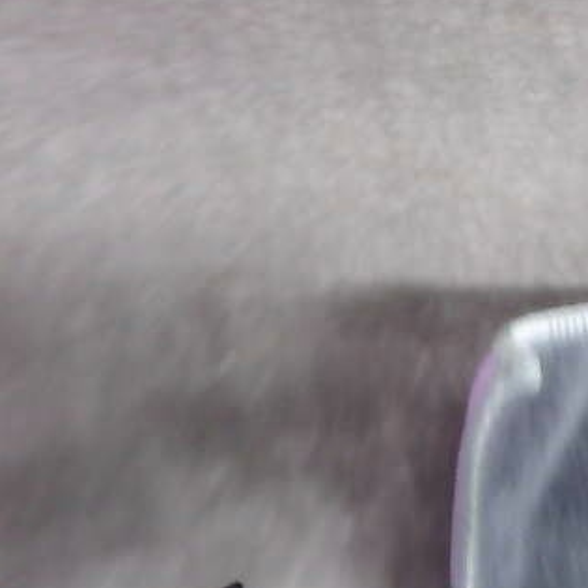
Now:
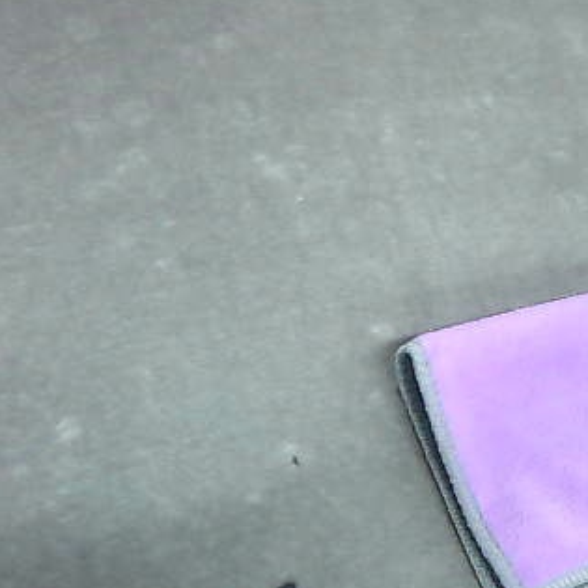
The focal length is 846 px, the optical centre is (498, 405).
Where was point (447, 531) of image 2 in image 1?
out of view
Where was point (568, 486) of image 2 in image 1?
out of view
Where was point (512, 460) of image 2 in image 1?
out of view
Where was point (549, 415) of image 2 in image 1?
out of view
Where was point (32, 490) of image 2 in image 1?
out of view
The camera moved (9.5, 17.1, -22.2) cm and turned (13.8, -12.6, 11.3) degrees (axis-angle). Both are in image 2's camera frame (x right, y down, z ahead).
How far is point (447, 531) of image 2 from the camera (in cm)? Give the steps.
Same point in image 1: out of view, so can't triangulate
Estimated depth: about 33.6 cm
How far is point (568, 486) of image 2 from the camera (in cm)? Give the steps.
Same point in image 1: out of view, so can't triangulate
Estimated depth: about 34.7 cm
